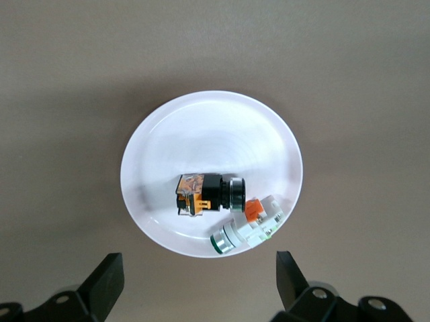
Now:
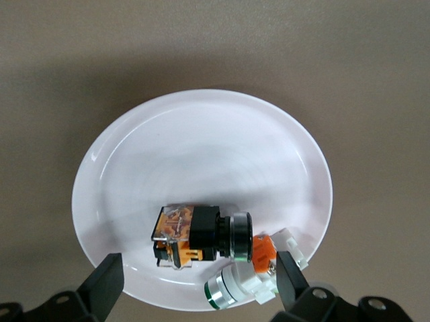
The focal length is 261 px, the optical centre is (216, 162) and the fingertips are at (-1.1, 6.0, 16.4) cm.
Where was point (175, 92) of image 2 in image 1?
[192, 93]
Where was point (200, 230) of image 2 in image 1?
[209, 187]
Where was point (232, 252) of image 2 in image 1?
[231, 204]
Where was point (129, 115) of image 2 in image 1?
[160, 109]
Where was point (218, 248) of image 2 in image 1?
[221, 200]
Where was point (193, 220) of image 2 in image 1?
[204, 181]
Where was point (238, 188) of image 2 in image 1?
[236, 163]
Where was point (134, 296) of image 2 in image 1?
[157, 242]
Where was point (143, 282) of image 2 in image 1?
[164, 234]
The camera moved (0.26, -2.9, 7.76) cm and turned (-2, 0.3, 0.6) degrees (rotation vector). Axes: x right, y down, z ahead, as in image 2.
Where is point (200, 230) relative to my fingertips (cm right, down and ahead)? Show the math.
In image 1: (209, 187)
Lens distortion: small
Without the rotation = (209, 187) rotated by (2, -0.3, -0.6) degrees = (208, 178)
Disparity in y = 178 - 230 = -52 px
Pixels from centre = 178 - 162 = 16 px
Depth = (focal length * move down - pixels from centre * move ahead) / disparity = (261 * (-2.9) - 16 * 7.76) / (-52) = (-756.9 - 124.16) / (-52) = -881.06 / (-52) = 16.9 cm
Right of the camera = (x - centre x) * depth / focal length = (200 - 216) * 16.9 / 261 = -1.0 cm
Down from the camera = (y - centre y) * depth / focal length = (230 - 162) * 16.9 / 261 = 4.4 cm
From the fingertips = (right, down, depth) - fingertips = (-1.0, 4.4, 16.9) - (-1.1, 6.0, 16.4) = (0.1, -1.6, 0.5) cm
Between the fingers? maybe
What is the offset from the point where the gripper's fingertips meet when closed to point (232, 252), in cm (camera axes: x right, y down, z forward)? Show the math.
In image 1: (231, 204)
Lens distortion: small
Without the rotation = (231, 204) rotated by (2, -0.3, -0.6) degrees = (230, 195)
Disparity in y = 195 - 252 = -57 px
Pixels from centre = 195 - 162 = 33 px
Depth = (focal length * move down - pixels from centre * move ahead) / disparity = (261 * (-2.9) - 33 * 7.76) / (-57) = (-756.9 - 256.08) / (-57) = -1012.98 / (-57) = 17.8 cm
Right of the camera = (x - centre x) * depth / focal length = (232 - 216) * 17.8 / 261 = 1.1 cm
Down from the camera = (y - centre y) * depth / focal length = (252 - 162) * 17.8 / 261 = 6.1 cm
From the fingertips = (right, down, depth) - fingertips = (1.1, 6.1, 17.8) - (-1.1, 6.0, 16.4) = (2.2, 0.1, 1.4) cm
Between the fingers? maybe
